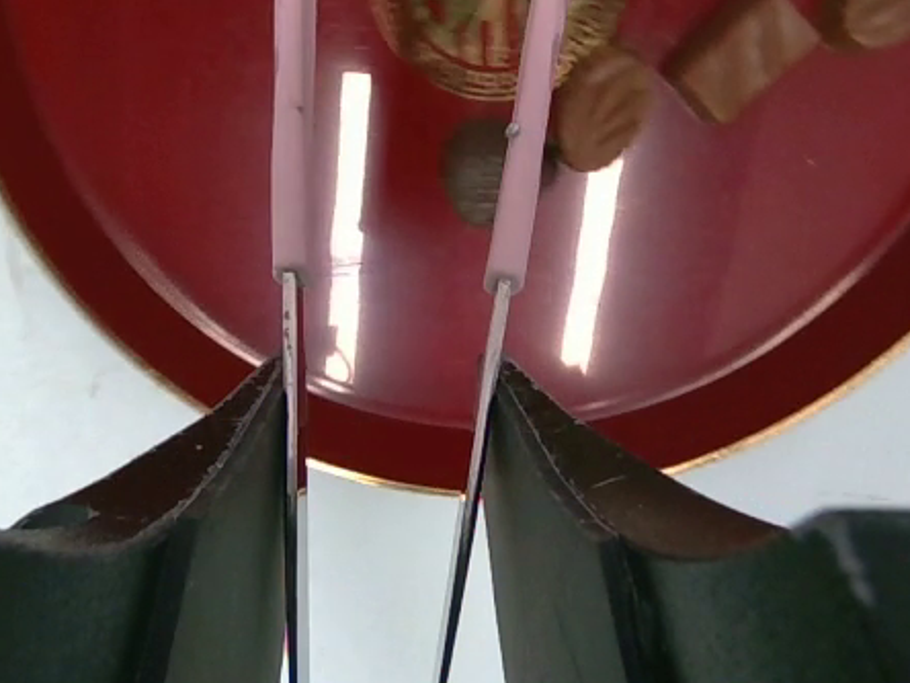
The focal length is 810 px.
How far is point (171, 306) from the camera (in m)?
0.25
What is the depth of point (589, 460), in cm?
9.2
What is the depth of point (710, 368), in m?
0.25
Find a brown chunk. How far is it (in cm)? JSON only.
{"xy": [759, 35], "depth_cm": 20.3}
